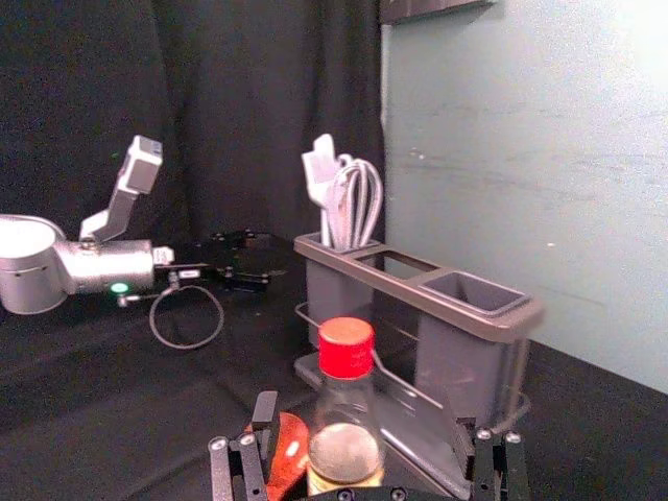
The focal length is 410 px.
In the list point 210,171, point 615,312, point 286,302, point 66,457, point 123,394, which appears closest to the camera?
point 66,457

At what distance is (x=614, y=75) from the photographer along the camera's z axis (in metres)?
0.652

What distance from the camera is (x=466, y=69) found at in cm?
83.8

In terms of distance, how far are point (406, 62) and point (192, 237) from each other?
636 millimetres

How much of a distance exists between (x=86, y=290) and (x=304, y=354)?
25.5 cm

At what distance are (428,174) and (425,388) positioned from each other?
0.723m

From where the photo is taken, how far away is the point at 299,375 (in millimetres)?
464

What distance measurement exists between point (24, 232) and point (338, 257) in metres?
0.320

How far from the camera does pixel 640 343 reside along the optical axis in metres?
0.712

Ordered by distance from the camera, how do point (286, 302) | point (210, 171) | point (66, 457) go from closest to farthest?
point (66, 457) < point (286, 302) < point (210, 171)

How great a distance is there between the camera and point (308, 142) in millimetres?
1000

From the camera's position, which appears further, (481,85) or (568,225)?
(481,85)

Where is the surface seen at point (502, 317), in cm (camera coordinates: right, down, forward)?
(10.7, 4.2, 26.0)

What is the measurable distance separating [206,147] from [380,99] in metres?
0.431

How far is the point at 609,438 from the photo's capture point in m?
0.381

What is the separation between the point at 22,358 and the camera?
492 millimetres

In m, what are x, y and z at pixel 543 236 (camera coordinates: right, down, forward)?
(0.409, -0.030, 0.797)

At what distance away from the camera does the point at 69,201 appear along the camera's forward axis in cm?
77.2

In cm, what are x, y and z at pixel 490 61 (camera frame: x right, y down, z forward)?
(30.6, -37.3, 79.7)

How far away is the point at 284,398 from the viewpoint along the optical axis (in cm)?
43.3

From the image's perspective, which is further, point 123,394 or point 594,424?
point 123,394

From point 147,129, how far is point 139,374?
529mm

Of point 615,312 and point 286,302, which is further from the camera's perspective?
point 615,312
